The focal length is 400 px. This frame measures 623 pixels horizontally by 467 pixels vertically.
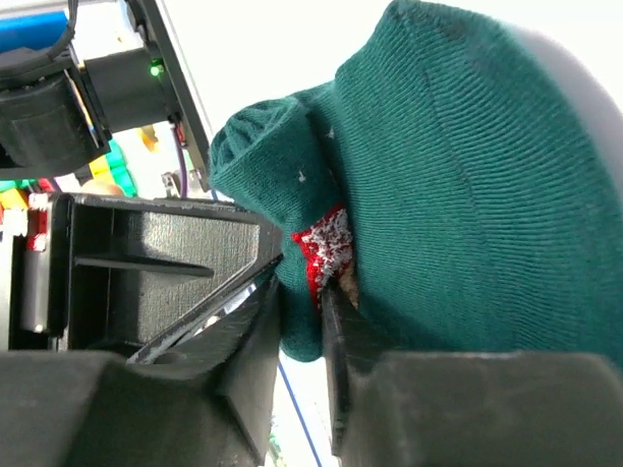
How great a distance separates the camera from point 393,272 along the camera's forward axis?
11.5 centimetres

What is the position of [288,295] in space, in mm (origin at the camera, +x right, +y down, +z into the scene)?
(-8, 21, 135)

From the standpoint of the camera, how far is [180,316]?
0.490 feet

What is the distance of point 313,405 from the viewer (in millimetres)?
330

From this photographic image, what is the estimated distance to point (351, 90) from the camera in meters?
0.105

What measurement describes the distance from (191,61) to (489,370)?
304 millimetres

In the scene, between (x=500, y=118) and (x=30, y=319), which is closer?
(x=500, y=118)

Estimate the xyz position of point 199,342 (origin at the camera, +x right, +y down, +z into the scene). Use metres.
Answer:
(-0.023, 0.023, 0.084)

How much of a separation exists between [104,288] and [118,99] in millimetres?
226

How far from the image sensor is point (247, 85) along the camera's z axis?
0.189 metres

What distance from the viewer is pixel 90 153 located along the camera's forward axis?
325mm

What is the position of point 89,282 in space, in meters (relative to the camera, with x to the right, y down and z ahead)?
(-0.083, 0.018, 0.149)

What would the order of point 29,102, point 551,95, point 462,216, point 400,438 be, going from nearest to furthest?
point 400,438, point 551,95, point 462,216, point 29,102

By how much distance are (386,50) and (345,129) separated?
28mm

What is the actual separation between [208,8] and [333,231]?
0.150m

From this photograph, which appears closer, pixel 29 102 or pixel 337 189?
pixel 337 189

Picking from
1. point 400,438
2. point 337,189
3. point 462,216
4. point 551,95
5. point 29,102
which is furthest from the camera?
point 29,102

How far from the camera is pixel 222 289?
5.57 inches

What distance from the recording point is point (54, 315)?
14.1 cm

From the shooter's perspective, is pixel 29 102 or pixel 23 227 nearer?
pixel 23 227

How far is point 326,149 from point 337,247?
0.031 metres

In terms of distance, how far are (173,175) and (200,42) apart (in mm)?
521

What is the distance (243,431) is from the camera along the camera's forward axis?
0.088 m
